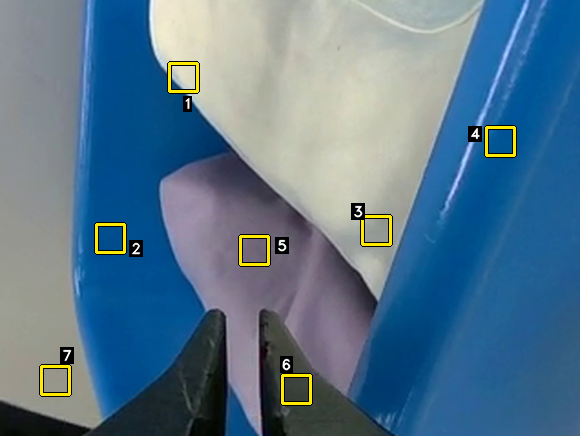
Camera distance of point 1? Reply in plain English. About 33.8 cm.
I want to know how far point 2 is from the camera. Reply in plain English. About 40.7 cm from the camera.
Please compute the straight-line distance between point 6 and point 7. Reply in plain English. Best guess: 53.4 cm.
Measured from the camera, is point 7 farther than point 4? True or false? True.
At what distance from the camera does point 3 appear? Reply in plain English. Roughly 22.4 cm from the viewpoint.
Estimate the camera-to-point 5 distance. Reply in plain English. I'd say 33.3 cm.
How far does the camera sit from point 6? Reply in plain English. 10.0 cm, roughly.
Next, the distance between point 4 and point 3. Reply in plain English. approx 11.2 cm
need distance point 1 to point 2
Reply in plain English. Straight line: 11.7 cm.
